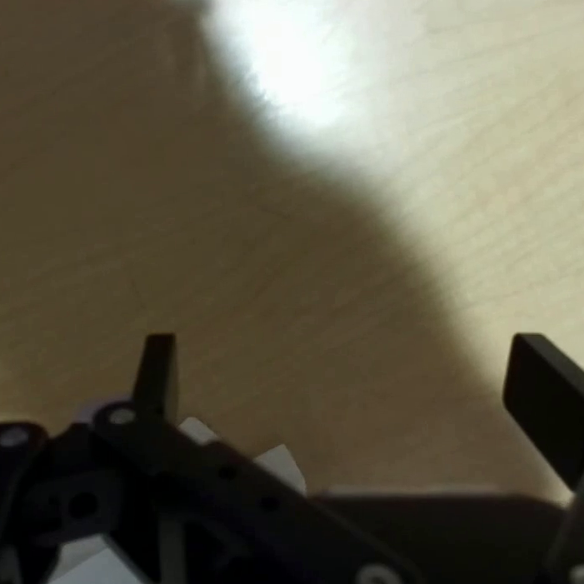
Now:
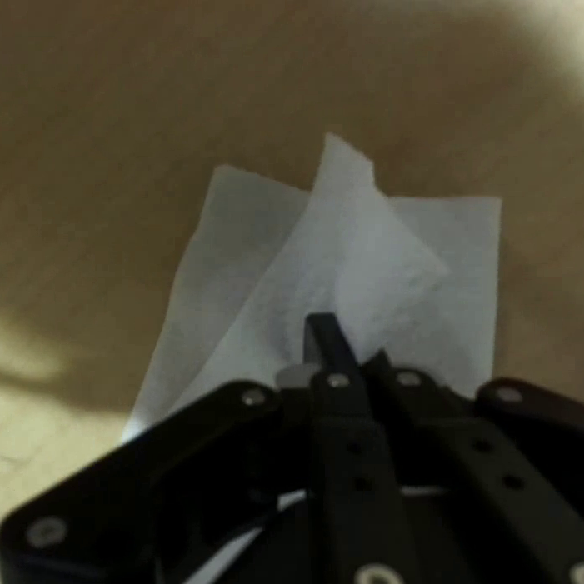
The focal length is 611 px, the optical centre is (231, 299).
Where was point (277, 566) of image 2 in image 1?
on the gripper
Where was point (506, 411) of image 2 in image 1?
on the gripper
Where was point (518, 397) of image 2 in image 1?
on the gripper
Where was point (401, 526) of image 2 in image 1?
on the gripper
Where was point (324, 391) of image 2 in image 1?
on the gripper
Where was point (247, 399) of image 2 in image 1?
on the gripper
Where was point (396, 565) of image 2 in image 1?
on the gripper
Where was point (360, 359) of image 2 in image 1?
on the gripper
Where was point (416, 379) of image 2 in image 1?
on the gripper
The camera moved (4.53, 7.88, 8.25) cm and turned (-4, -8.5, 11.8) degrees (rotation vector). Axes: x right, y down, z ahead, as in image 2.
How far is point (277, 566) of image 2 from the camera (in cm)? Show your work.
In image 1: it moves with the camera, so can't triangulate
Depth by eye ≈ 8.2 cm
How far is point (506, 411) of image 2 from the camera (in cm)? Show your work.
In image 1: it moves with the camera, so can't triangulate
Depth by eye ≈ 11.7 cm
